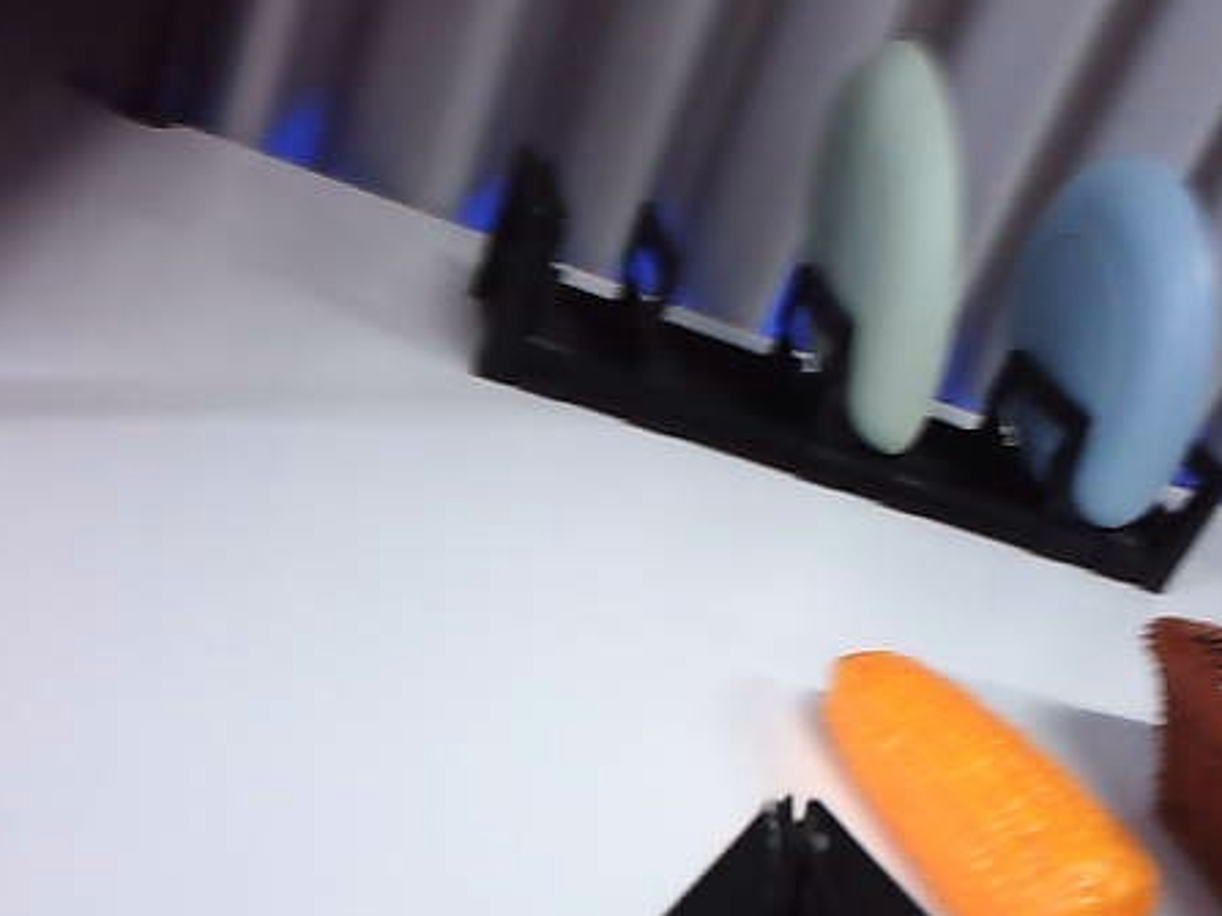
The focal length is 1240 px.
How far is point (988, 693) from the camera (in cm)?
50.1
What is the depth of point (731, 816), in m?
0.36
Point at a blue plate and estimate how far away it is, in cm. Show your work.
Pixel: (1116, 296)
Edge pixels: (1115, 159), (1115, 526)
Apparent size = 526 - 159 = 367 px
Real size ≈ 18.7 cm
Distance from the camera = focal length × real size / apparent size = 1240 × 18.7 / 367 = 63.2 cm
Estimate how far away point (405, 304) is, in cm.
58.1
